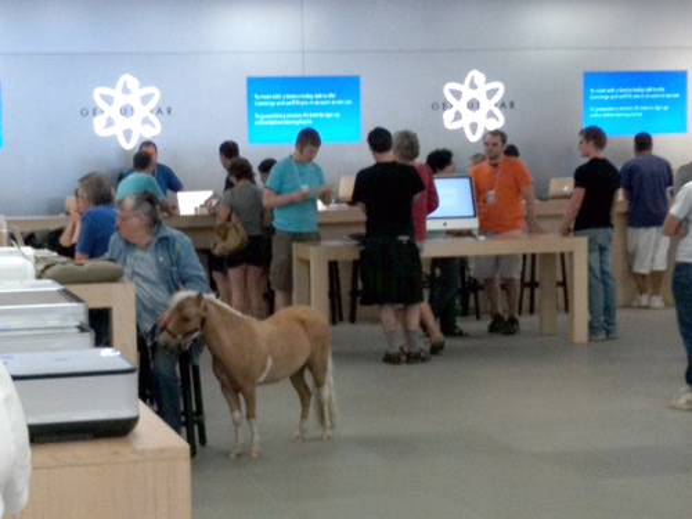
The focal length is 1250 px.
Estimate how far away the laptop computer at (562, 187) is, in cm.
1207.0
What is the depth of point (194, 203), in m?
11.102
